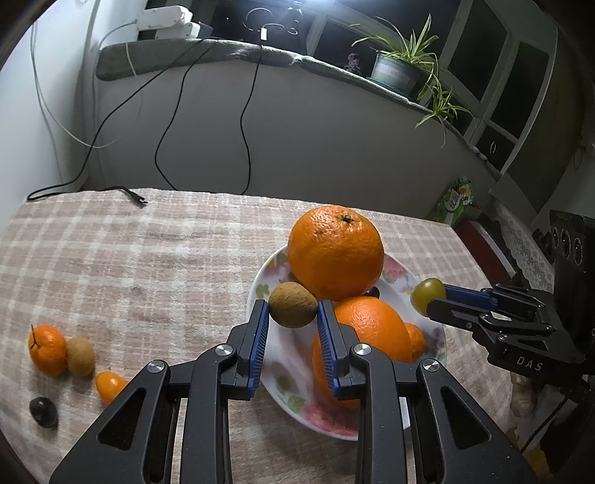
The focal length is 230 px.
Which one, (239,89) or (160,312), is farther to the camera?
(239,89)

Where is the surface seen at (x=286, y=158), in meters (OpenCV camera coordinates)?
(-0.016, -0.219, 0.531)

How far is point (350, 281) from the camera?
0.15m

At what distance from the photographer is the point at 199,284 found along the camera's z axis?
0.18 meters

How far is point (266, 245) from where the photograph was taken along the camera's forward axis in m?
0.23

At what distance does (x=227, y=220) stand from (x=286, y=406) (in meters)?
0.19

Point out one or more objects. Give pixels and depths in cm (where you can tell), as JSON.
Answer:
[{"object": "kumquat", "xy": [109, 385]}, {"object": "potted plant", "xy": [398, 67], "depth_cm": 42.6}, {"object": "green packet", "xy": [456, 201], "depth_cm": 71.4}, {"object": "small brown kiwi-like fruit", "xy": [293, 304], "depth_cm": 11.6}, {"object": "dark plum", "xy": [43, 411]}, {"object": "flowered plate", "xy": [260, 283], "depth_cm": 15.9}]

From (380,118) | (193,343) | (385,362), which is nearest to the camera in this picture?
(385,362)

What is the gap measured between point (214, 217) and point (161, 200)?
7.2 centimetres

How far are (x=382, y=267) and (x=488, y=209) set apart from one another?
48.97 inches

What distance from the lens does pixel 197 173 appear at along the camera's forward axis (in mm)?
494

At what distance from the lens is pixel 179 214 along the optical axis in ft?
0.74

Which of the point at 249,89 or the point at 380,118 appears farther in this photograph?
the point at 380,118

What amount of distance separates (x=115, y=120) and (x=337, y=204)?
650 millimetres

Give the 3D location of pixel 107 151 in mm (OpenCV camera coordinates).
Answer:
(-430, -221, 362)

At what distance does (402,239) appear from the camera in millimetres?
321

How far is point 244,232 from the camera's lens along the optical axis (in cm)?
23.6

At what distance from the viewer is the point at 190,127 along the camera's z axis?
40.5 centimetres
